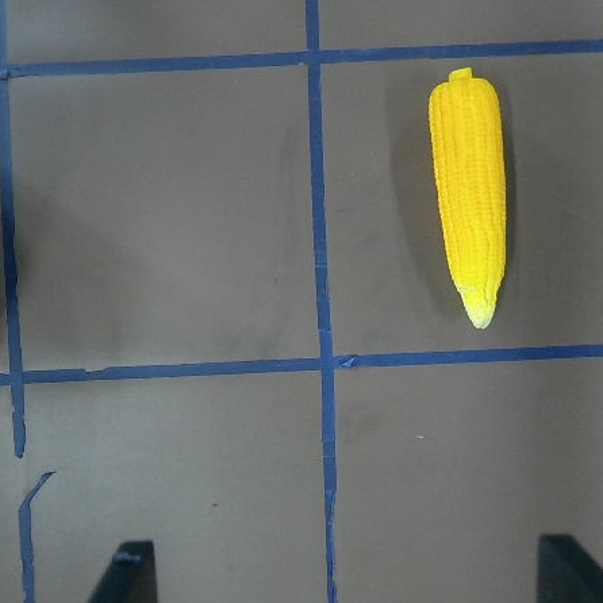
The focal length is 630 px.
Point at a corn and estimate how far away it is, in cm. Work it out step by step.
Position in the image: (471, 203)
Edges: (461, 69), (481, 328)
Size in the image = √((481 − 461)² + (328 − 69)²) = 260 px
True size ≈ 18.9 cm
Depth = focal length × true size / size in the image = 630 × 18.9 / 260 = 45.8 cm
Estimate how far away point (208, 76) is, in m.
0.483
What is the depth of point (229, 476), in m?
0.498
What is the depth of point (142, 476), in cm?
49.7
